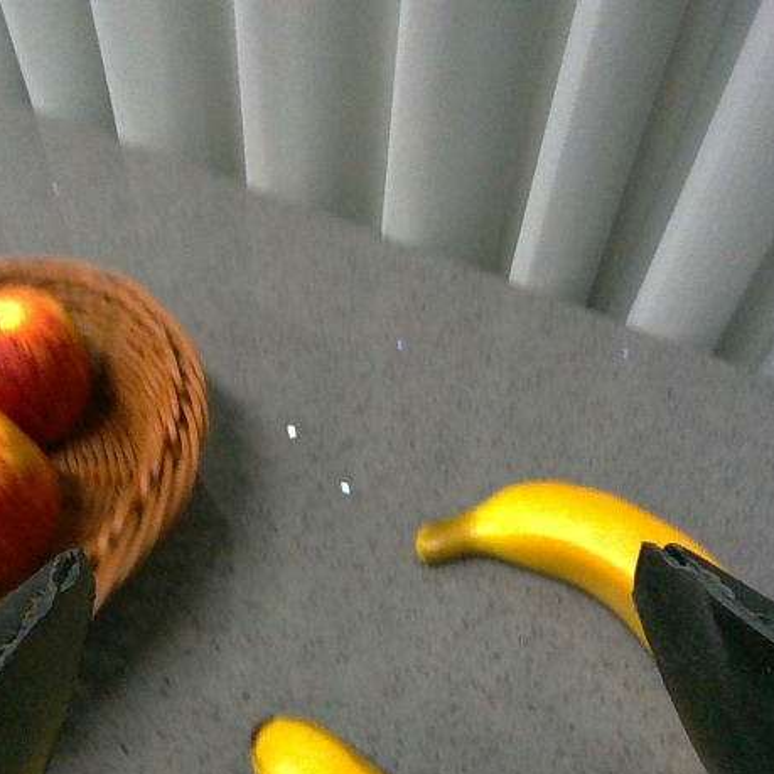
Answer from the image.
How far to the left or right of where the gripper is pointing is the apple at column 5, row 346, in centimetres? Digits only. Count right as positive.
-13.4
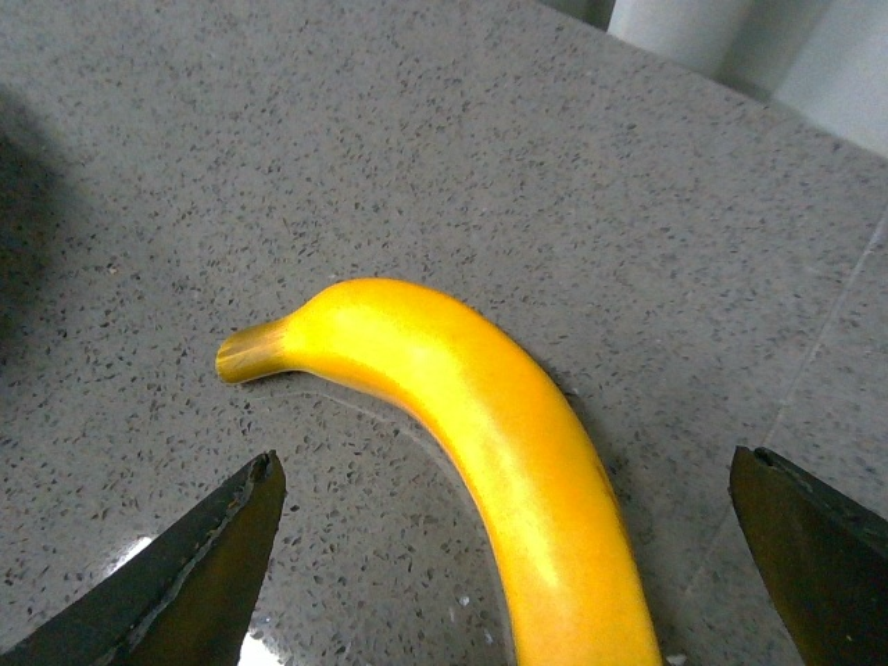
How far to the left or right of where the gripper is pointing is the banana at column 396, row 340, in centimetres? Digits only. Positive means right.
-2.2
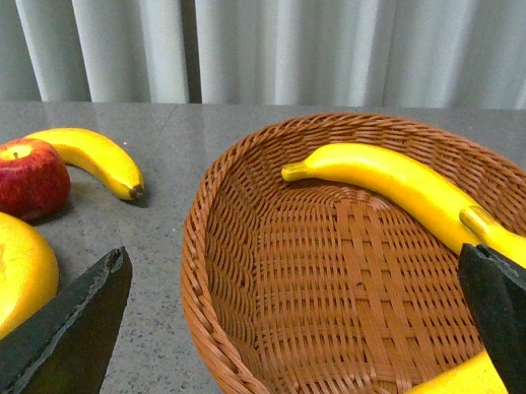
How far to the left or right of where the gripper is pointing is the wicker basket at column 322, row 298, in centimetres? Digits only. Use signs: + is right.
4.2
